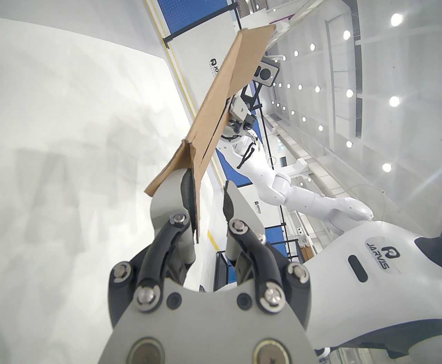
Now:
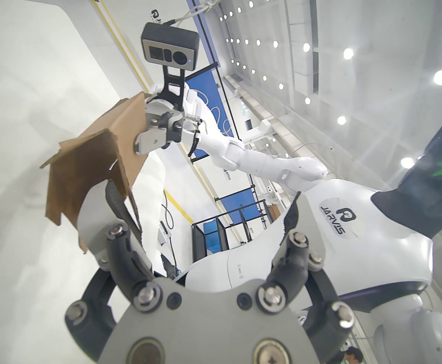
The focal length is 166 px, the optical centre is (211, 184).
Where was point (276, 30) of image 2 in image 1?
[318, 77]
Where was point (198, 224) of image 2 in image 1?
[223, 253]
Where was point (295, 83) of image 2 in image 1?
[336, 126]
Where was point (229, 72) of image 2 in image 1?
[269, 112]
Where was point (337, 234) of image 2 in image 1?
[381, 269]
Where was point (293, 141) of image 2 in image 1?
[331, 183]
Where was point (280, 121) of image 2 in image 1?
[317, 161]
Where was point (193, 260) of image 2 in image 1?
[213, 290]
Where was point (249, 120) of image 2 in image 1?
[284, 158]
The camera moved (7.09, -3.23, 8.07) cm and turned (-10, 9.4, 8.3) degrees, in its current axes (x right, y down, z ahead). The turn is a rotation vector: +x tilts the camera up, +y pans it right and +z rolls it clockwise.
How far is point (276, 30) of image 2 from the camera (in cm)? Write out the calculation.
Same point in image 1: (318, 77)
Lens distortion: too large to triangulate
Depth by eye ≈ 395.0 cm
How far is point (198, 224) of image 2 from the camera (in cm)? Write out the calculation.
Same point in image 1: (223, 253)
Lens distortion: small
Without the rotation = (223, 253) rotated by (10, -9.4, -8.3) degrees = (203, 221)
Shift in x = 203 − 198 = 5 px, too small to triangulate
Depth by eye ≈ 257.8 cm
